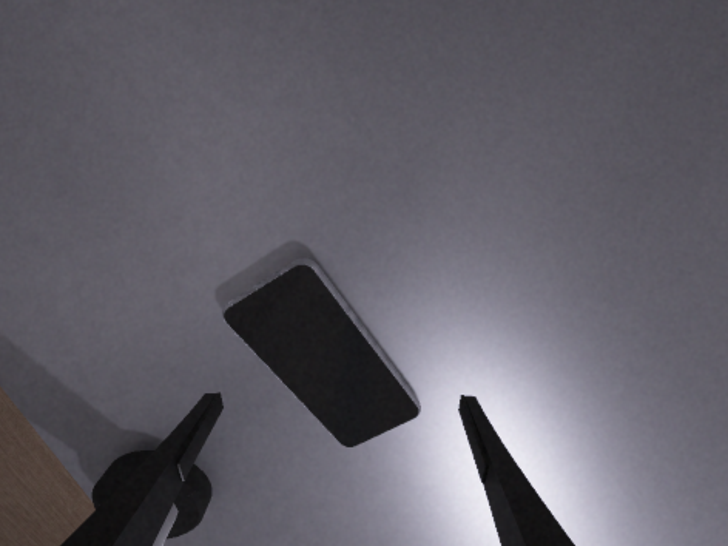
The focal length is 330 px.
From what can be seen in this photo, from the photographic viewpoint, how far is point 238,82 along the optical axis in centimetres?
17.7

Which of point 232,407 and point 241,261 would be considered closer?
point 241,261

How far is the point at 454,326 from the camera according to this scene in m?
0.233

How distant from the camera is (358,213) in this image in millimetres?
203

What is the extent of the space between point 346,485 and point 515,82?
0.331 meters

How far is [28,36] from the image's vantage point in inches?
6.75

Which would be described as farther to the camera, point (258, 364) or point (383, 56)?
point (258, 364)

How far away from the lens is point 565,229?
0.205 metres

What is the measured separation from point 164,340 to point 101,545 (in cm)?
17.9

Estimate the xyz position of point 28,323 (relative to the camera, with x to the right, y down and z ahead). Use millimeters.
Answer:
(-229, 35, 234)

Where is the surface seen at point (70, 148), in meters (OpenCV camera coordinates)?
(-0.162, -0.068, 0.191)

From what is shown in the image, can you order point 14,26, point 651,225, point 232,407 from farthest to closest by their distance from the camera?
point 232,407 → point 651,225 → point 14,26

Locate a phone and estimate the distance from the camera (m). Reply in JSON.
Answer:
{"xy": [321, 353], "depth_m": 0.232}

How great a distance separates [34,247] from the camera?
0.699 ft

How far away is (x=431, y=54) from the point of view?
0.171m

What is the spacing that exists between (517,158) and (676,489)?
14.10 inches

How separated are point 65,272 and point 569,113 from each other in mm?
318

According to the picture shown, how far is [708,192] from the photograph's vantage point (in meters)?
0.196
